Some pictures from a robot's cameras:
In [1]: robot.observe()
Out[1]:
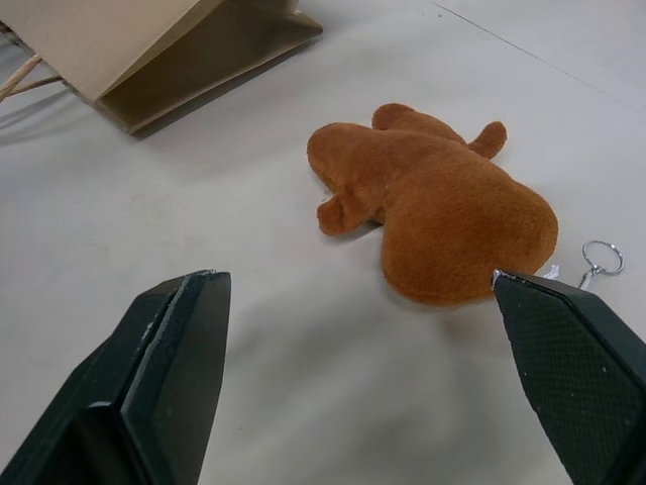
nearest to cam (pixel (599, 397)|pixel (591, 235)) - Pixel (599, 397)
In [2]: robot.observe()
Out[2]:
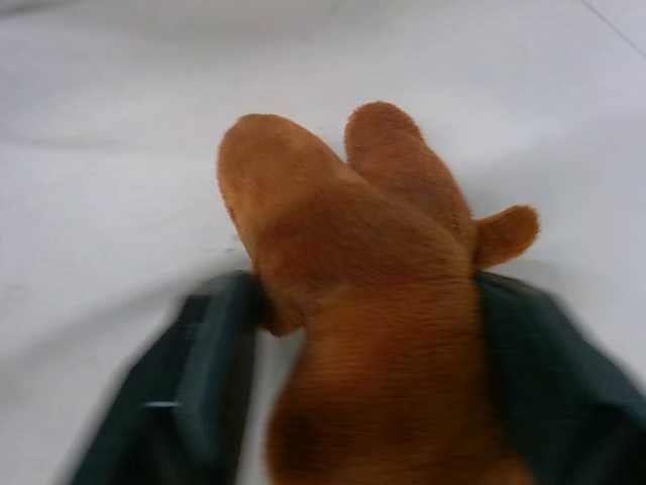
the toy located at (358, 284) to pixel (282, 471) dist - 3.7cm
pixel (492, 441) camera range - 7.3cm
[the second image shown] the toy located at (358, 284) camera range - 7.9cm
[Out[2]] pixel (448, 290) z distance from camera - 8.0cm
